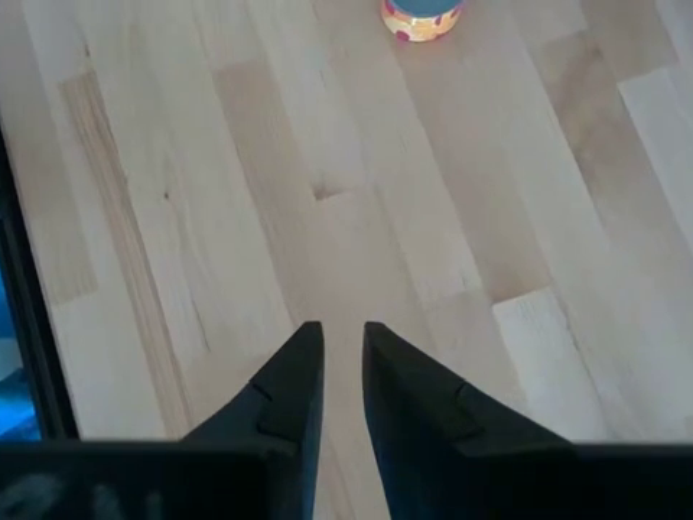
real distance the spot at <33, 364> to the spot at <283, 189>:
24.5 cm.
the spot at <186, 31>–the spot at <35, 117> distance:
14.9 cm.
line length the spot at <236, 188> to the spot at <107, 233>:
11.2 cm.
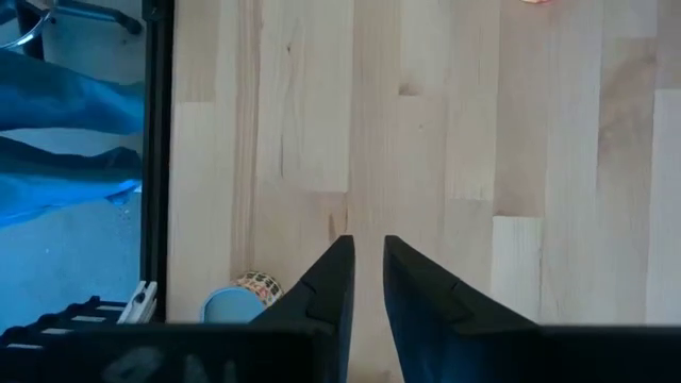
real distance the spot at <661, 206> to the spot at <356, 92>:
30.3 cm.
the spot at <629, 70>–the spot at <558, 115> distance:
7.5 cm.
line length the spot at <204, 29> to the spot at <205, 338>:
39.2 cm.
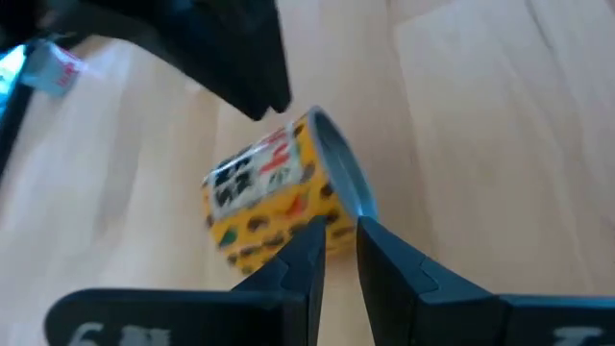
real distance the spot at <571, 190> to the spot at <506, 46>:
7.9 cm.
the spot at <442, 90>–the spot at <65, 132> distance:
43.8 cm.
line length the spot at <597, 41> to the spot at <255, 252>:
17.7 cm.
